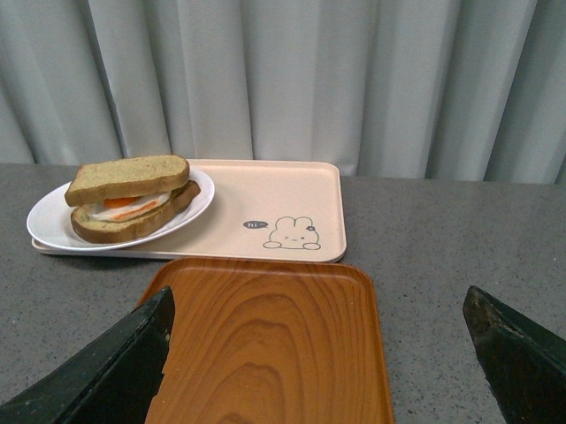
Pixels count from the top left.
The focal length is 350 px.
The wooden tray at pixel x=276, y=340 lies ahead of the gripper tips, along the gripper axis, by 140 millimetres.
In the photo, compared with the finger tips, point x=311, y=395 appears lower.
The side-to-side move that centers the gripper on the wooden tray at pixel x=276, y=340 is 15 millimetres left.
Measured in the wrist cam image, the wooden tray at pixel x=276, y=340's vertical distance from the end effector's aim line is 184 millimetres down.
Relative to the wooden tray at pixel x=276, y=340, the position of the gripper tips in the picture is higher.
